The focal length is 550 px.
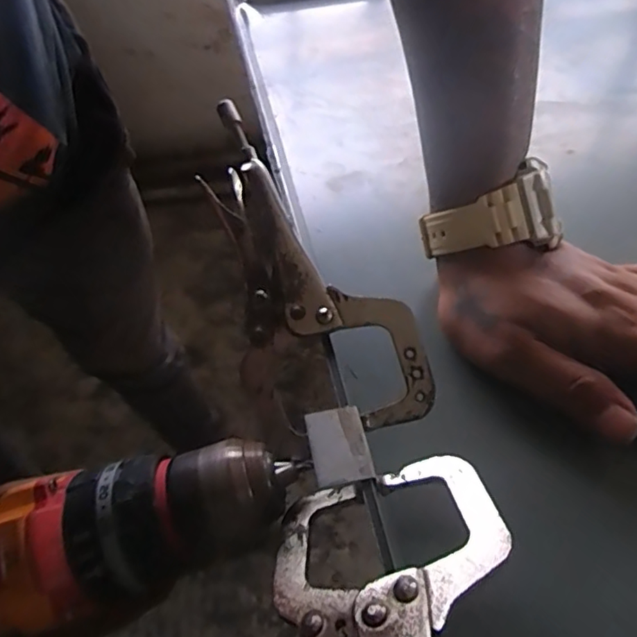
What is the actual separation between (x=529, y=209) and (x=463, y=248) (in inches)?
1.46

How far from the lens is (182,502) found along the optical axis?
0.698 feet

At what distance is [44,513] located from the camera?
8.20 inches

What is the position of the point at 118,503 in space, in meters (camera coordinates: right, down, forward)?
(-0.076, 0.070, 0.209)

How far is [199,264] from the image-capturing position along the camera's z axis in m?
1.618

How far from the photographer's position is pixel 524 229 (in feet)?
0.915

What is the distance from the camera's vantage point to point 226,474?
21.7cm

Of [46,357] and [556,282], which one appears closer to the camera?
[556,282]

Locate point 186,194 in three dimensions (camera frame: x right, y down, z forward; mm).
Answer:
(-434, -407, 1803)

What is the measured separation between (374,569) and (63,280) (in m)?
0.799

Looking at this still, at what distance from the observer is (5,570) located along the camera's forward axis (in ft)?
0.658

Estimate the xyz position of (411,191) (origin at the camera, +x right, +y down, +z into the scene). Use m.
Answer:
(0.068, -0.093, 0.400)

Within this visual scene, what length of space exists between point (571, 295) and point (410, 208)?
0.154 metres

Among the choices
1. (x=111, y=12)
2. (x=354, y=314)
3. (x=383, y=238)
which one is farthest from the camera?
(x=111, y=12)

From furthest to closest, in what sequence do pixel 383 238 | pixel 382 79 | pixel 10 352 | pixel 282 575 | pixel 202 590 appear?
pixel 10 352 > pixel 202 590 > pixel 382 79 > pixel 383 238 > pixel 282 575

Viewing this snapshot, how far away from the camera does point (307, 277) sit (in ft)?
0.856

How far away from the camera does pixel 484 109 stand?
269mm

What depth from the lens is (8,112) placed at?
0.998ft

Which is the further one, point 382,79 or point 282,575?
point 382,79

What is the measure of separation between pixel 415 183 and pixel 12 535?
12.92 inches

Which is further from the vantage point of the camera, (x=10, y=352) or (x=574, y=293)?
(x=10, y=352)

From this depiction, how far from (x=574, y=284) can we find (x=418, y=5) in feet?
0.520

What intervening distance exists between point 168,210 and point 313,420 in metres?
1.676
